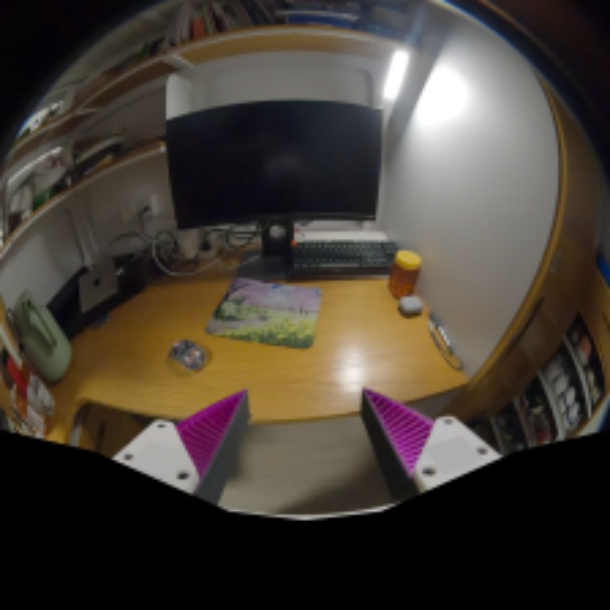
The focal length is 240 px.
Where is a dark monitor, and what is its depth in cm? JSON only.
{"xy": [273, 159], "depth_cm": 49.7}
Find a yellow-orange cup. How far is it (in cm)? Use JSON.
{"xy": [407, 270], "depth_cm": 60.1}
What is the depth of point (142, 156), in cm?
42.0
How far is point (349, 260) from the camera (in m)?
0.704
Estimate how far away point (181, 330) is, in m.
0.543
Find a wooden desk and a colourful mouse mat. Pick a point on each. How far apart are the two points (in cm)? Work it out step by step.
Wooden desk: pixel (328, 374), depth ≈ 47.0 cm
Colourful mouse mat: pixel (268, 314), depth ≈ 59.3 cm
Gap across the image ≈ 18.2 cm
Depth gap = 59.3 - 47.0 = 12.3 cm
Distance = √(gap across the image² + depth gap²) = √(18.2² + 12.3²) = 22.0 cm
